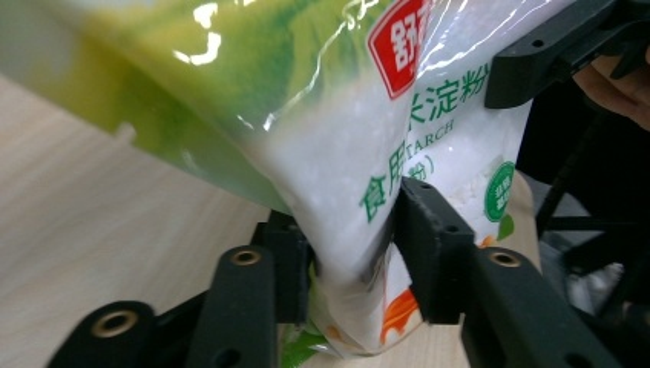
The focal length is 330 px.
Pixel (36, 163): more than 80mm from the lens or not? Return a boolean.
true
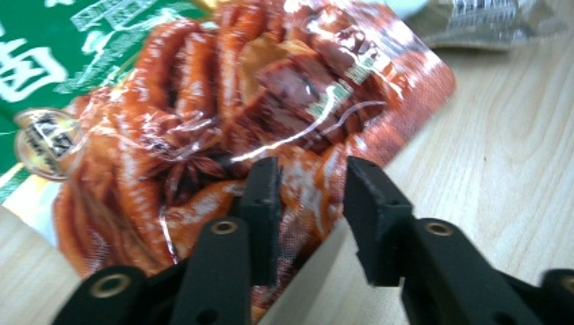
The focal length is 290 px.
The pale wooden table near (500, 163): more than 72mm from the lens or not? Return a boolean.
true
